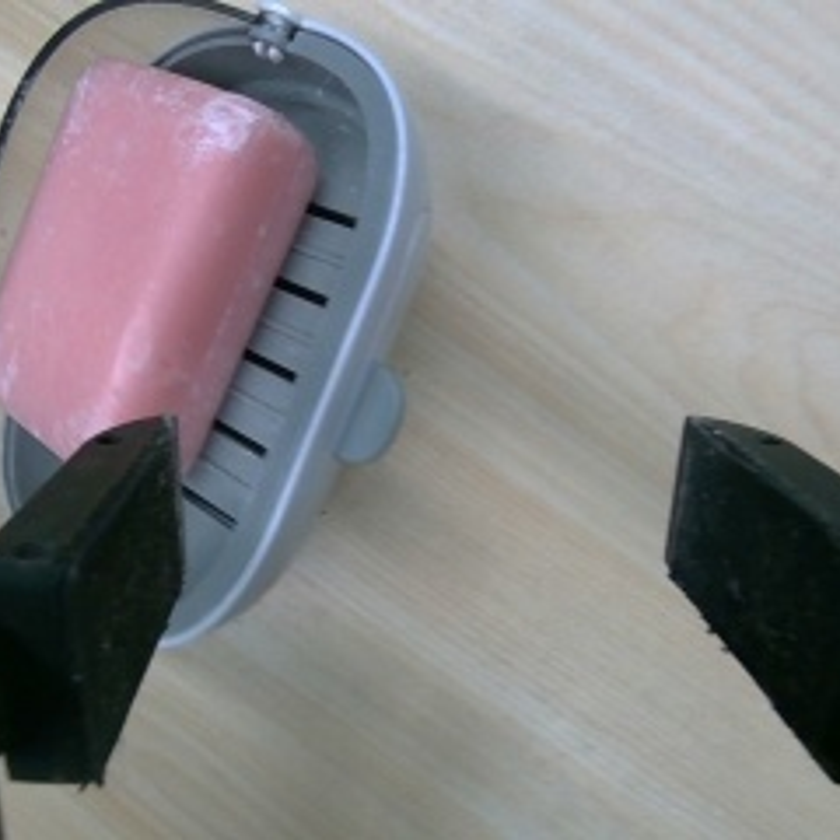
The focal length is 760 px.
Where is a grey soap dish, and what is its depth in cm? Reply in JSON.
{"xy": [316, 400], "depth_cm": 15.4}
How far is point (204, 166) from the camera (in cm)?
14.9
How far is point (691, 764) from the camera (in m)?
0.198
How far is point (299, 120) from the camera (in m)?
0.164
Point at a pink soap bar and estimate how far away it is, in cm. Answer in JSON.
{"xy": [180, 166], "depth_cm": 15.0}
